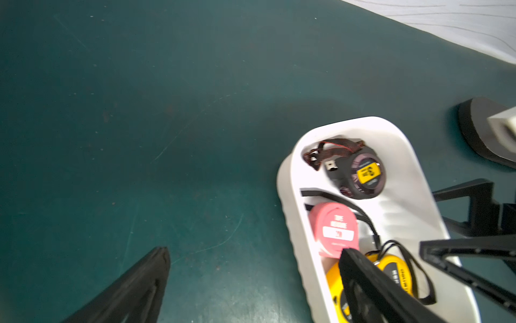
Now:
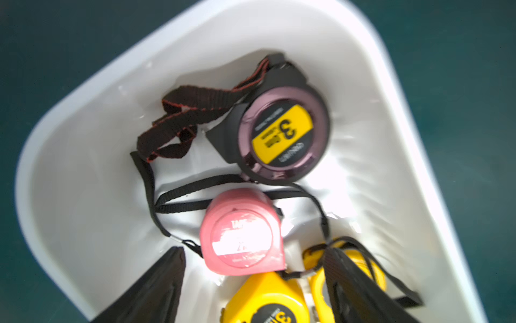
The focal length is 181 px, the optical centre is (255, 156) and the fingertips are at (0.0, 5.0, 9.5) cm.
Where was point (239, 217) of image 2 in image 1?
[339, 214]
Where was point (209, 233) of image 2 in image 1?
[322, 220]
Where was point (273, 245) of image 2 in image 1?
[354, 239]
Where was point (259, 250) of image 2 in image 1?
[347, 240]
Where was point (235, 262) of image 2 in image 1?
[333, 245]
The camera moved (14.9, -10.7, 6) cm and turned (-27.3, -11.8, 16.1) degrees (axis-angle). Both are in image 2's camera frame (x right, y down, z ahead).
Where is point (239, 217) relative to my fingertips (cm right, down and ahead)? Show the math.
In image 1: (339, 214)
Lens distortion: small
With the camera's turn undone = (339, 214) rotated by (27.3, 11.8, -16.1) degrees = (391, 93)
Parallax in x = 391 - 239 = 152 px
Pixels from centre = 391 - 255 = 136 px
Depth = (focal length × move right - pixels from centre × move ahead) / parallax = (181 × 14.9 - 136 × 6) / 152 = (2696.9 - 816) / 152 = 1880.9 / 152 = 12.4 cm
Right of the camera ≈ -1.1 cm
Down from the camera ≈ 3.9 cm
From the fingertips = (right, down, depth) - fingertips = (-1.1, 3.9, 12.4) - (0.0, 5.0, 9.5) = (-1.1, -1.1, 2.9) cm
Between the fingers? no
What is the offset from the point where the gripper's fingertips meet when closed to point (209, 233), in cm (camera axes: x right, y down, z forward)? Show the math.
In image 1: (322, 220)
Lens distortion: small
With the camera's turn undone = (322, 220) rotated by (27.3, 11.8, -16.1) degrees = (370, 106)
Parallax in x = 370 - 209 = 161 px
Pixels from centre = 370 - 255 = 115 px
Depth = (focal length × move right - pixels from centre × move ahead) / parallax = (181 × 14.9 - 115 × 6) / 161 = (2696.9 - 690) / 161 = 2006.9 / 161 = 12.5 cm
Right of the camera ≈ -3.2 cm
Down from the camera ≈ 5.0 cm
From the fingertips = (right, down, depth) - fingertips = (-3.2, 5.0, 12.5) - (0.0, 5.0, 9.5) = (-3.2, 0.0, 3.0) cm
Between the fingers? no
